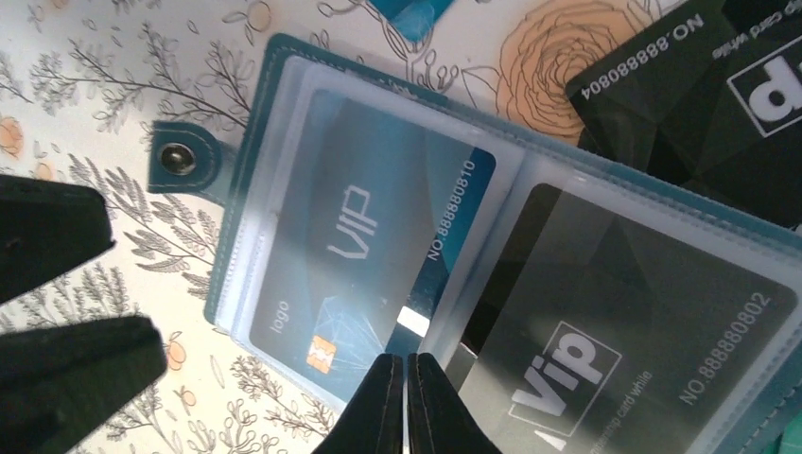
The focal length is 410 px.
Counting only the direction the gripper points, the black card at column 686, row 101 is ahead of the jaw tips by 24 mm.
Projected onto the approach axis, the distance from the fingertips to the card holder at column 376, row 183 comes to 32 mm.
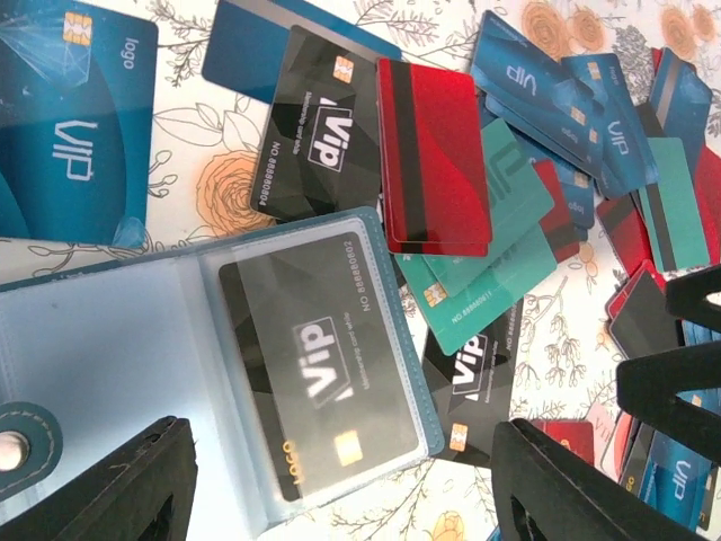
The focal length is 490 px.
Counting only the direction the gripper points, the black VIP card at column 322, row 374 is ahead of the jaw tips by 71 mm.
Projected onto the approach axis, the distance from the fingertips to the red VIP card at column 432, row 151 comes to 154 mm.
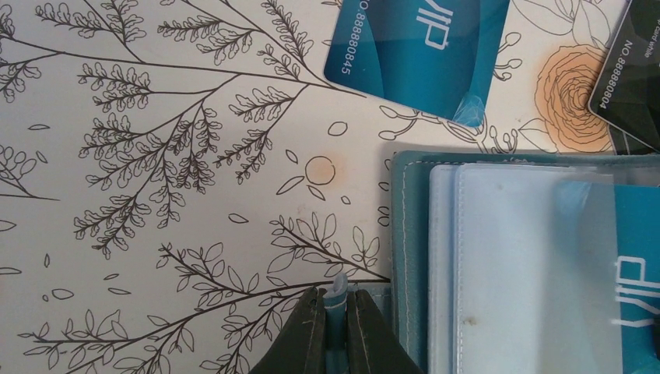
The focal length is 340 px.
Counting only the direction the gripper points, the sleeved VIP card at column 624, row 101 is ahead of the jaw tips by 47 mm.
Projected onto the approach axis, the distance from the fingertips to the blue VIP card at column 413, row 54 comes to 43 mm.
